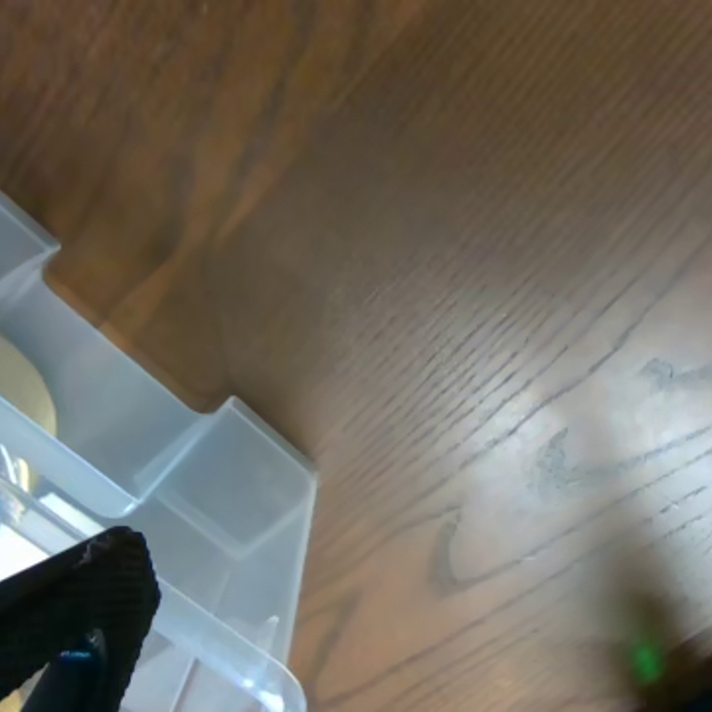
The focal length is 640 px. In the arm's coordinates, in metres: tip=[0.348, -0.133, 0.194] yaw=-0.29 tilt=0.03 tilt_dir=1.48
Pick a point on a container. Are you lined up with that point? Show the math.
Container: pixel (32, 396)
Spot straight below the gripper: (456, 251)
Gap right in the image ≈ -0.207 m
Gap up in the image ≈ -0.072 m
Image right, in the arm's axes = (cos(yaw), sin(yaw)) = (cos(-0.29), sin(-0.29)) = (0.958, -0.286)
Image up, in the arm's axes = (-sin(yaw), cos(yaw)) = (0.286, 0.958)
Move = gap right · image right + gap up · image up = -0.207 · (0.958, -0.286) + (-0.072) · (0.286, 0.958) = (-0.219, -0.010) m
Goal = tip + move = (0.348, -0.133) + (-0.219, -0.010) = (0.129, -0.143) m
Length of the move = √((-0.219)² + (-0.010)²) = 0.219 m
Lined up (within 0.02 m)? 0.219 ≥ 0.02, so no
